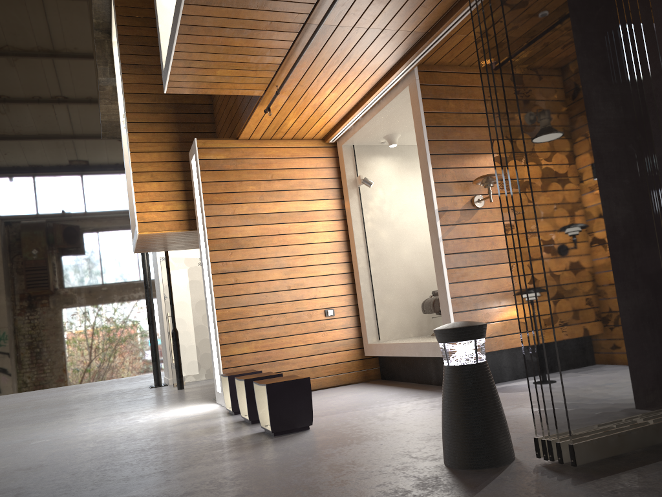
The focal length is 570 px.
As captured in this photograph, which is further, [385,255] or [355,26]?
[385,255]

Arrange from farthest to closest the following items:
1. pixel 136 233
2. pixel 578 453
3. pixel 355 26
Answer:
1. pixel 136 233
2. pixel 355 26
3. pixel 578 453

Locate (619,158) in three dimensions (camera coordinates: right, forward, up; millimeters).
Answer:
(1401, 2779, 573)

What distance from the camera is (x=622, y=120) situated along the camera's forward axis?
9.24ft

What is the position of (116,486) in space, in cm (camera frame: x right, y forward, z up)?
(-123, 329, -120)

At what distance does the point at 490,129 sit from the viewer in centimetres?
280

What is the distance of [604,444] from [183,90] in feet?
14.8

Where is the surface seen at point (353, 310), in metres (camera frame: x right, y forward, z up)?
(0.28, 7.06, -0.41)

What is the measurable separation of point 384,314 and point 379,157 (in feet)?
6.48

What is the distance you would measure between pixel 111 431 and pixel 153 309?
5.54m

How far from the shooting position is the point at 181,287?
34.4ft

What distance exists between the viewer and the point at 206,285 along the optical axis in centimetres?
681

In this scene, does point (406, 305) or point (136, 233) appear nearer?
point (406, 305)

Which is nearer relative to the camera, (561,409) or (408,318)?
(561,409)

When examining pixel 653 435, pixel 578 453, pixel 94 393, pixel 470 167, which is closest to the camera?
pixel 578 453

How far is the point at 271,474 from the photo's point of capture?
3123 mm

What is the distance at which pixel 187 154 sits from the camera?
305 inches

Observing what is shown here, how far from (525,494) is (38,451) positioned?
14.1 feet

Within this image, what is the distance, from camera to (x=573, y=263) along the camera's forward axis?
260cm

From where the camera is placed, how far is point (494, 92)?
9.10 feet

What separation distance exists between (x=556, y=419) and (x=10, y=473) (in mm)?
3737

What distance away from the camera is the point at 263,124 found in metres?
6.41

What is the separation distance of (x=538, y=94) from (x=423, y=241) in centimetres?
469
